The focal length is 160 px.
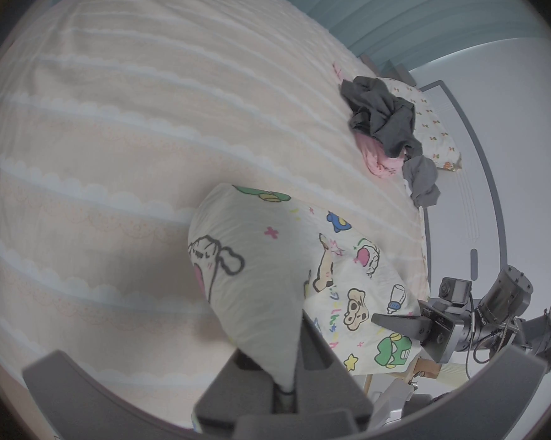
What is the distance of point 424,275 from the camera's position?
0.60 metres

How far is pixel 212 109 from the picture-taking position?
0.16 metres

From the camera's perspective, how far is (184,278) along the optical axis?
4.86 inches

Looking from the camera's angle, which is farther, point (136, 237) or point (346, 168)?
point (346, 168)

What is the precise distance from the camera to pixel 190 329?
11.5 centimetres

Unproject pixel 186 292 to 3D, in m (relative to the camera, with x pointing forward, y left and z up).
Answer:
(0.122, 0.076, -0.061)

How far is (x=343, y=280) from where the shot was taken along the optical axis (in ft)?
0.46

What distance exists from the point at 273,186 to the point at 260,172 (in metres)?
0.02

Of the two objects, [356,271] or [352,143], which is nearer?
[356,271]

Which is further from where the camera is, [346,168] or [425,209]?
[425,209]

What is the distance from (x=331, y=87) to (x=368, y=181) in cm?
26.0

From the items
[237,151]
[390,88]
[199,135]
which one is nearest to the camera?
[199,135]

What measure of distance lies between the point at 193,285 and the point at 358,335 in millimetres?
168

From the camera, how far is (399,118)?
296 mm

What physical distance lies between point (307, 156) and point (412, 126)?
433 mm

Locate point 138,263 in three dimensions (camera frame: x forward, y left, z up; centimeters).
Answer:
(10.4, 10.9, -3.4)

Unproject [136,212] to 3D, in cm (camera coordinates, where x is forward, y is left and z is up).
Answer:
(10.7, 11.1, 0.7)

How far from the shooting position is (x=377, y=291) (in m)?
0.15

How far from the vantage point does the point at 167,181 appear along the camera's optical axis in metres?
0.13

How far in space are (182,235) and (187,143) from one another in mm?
87

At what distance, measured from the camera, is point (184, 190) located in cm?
13.4

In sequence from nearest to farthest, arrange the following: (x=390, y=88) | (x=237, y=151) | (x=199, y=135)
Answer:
1. (x=199, y=135)
2. (x=237, y=151)
3. (x=390, y=88)

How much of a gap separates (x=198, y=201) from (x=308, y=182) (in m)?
0.14
